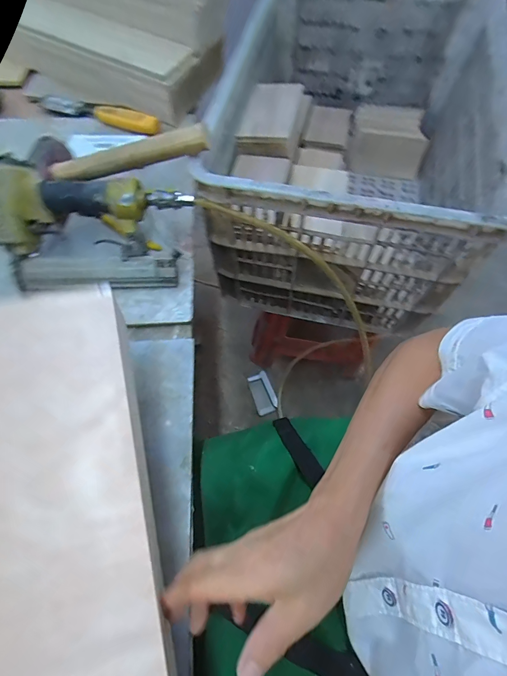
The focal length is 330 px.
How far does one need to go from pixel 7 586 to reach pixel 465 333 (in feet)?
1.301

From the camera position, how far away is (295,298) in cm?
62.5

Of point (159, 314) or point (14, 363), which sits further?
point (159, 314)

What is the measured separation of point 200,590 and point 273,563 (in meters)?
0.057

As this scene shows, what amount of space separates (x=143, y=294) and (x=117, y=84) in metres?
0.382

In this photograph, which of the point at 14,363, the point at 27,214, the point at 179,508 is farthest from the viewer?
the point at 27,214

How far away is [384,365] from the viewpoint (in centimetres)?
34.3

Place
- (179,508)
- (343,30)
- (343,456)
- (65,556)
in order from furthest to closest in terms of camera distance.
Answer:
1. (343,30)
2. (179,508)
3. (343,456)
4. (65,556)

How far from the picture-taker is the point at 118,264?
441mm

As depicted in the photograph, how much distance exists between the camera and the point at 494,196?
0.453 meters

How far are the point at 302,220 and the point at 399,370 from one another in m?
0.241

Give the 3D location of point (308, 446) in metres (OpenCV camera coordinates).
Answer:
(0.072, 0.141, 0.435)

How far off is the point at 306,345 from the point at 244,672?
0.784 meters

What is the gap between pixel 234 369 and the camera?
1105 millimetres

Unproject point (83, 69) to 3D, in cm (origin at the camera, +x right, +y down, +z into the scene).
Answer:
(-28.8, -45.5, 56.6)

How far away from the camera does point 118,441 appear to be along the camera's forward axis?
0.237 meters

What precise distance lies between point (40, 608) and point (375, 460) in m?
0.256

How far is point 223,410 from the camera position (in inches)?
42.01

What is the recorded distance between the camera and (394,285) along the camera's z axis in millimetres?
527

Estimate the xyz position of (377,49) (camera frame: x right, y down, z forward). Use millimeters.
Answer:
(268, -623, 722)

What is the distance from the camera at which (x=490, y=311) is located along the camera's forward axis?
1370 millimetres

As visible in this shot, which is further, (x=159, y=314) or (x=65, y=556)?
(x=159, y=314)

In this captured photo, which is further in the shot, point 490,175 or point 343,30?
point 343,30
